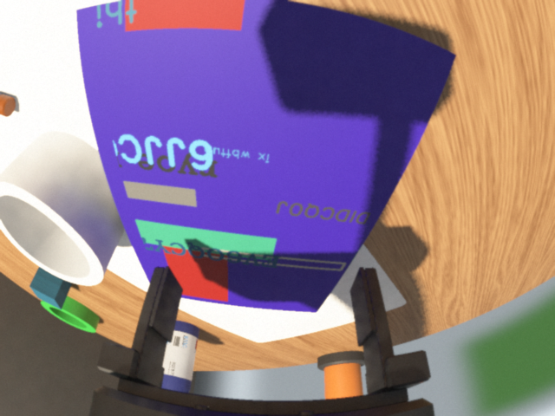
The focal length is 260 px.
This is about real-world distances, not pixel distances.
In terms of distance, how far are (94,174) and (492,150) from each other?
22.7cm

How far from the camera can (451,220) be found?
0.156 meters

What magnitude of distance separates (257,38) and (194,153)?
5.0cm

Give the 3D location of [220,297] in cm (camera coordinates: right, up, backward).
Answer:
(-4.3, -6.7, -18.4)

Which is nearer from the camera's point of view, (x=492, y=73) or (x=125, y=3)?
(x=125, y=3)

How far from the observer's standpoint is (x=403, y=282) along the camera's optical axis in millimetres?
215

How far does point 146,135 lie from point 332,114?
7.1 centimetres

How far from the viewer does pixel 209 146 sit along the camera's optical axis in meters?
0.095

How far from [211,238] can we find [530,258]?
344 millimetres

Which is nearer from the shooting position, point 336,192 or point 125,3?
point 125,3

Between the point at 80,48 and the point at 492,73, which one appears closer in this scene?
the point at 80,48

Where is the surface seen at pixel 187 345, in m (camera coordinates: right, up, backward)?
(-0.111, -0.170, -0.279)

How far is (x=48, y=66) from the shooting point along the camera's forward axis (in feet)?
0.273

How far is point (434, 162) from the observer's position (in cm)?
12.4

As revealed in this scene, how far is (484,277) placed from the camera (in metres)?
0.220

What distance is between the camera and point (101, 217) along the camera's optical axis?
0.385 feet

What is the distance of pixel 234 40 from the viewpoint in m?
0.068
